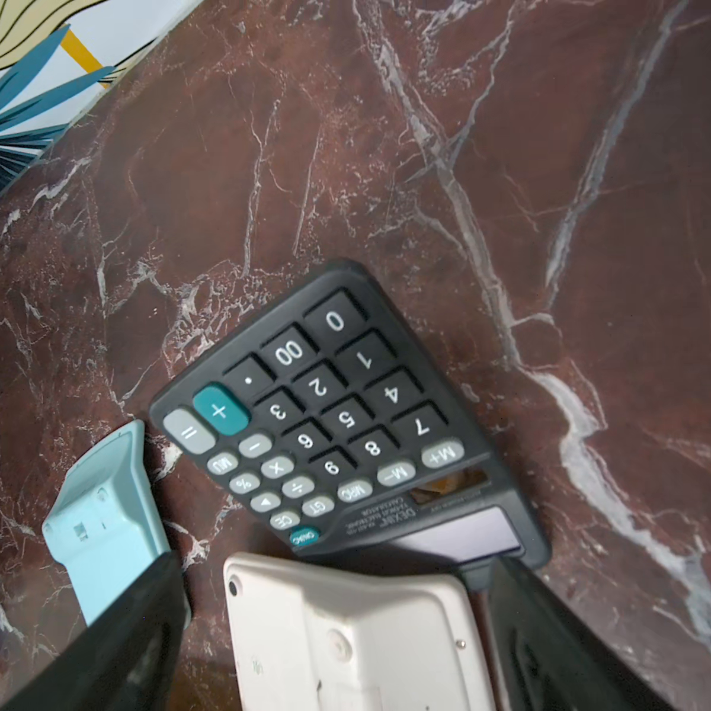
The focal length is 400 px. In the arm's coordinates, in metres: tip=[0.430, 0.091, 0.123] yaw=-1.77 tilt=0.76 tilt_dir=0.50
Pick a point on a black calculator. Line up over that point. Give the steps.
Black calculator: at (316, 413)
Going straight down, the gripper lands at: (446, 494)
Gap right in the picture ≈ -0.040 m
Gap up in the picture ≈ 0.033 m
Picture right, in the arm's axes = (cos(yaw), sin(yaw)) = (cos(-1.77), sin(-1.77)) = (-0.198, -0.980)
Picture up, in the arm's axes = (-sin(yaw), cos(yaw)) = (0.980, -0.198)
Move = gap right · picture right + gap up · picture up = -0.040 · (-0.198, -0.980) + 0.033 · (0.980, -0.198) = (0.040, 0.033) m
Goal = tip + move = (0.430, 0.091) + (0.040, 0.033) = (0.470, 0.124) m
Length of the move = √(0.040² + 0.033²) = 0.052 m
Lined up before moving (within 0.02 m)? 0.052 ≥ 0.02, so no
